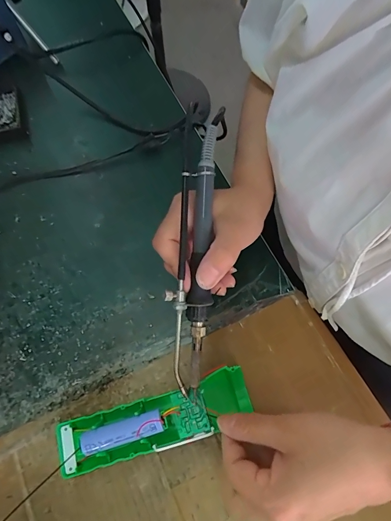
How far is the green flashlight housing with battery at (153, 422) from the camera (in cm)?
26.3
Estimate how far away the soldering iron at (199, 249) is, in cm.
24.2
